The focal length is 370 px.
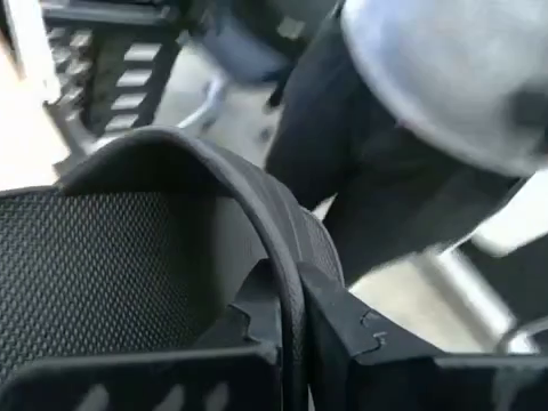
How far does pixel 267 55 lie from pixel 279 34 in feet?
0.609

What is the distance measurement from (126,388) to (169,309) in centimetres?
12.5

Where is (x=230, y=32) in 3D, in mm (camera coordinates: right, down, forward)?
(-154, -599, 1275)

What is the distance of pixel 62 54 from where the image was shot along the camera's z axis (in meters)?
0.431

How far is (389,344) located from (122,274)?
0.398 ft

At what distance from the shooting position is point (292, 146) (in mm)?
557

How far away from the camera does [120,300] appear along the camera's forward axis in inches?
5.81

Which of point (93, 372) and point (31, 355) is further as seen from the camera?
point (31, 355)

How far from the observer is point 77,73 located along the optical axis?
18.18 inches

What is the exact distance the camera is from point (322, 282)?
8.9cm

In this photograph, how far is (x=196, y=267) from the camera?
16.1cm

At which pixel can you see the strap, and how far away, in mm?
(281, 244), 87 mm

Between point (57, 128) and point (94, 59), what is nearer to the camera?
point (57, 128)

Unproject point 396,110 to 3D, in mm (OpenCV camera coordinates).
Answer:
(146, -114, 451)

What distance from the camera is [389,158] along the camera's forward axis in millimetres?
481

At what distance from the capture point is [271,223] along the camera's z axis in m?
0.088

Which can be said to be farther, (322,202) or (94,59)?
(322,202)
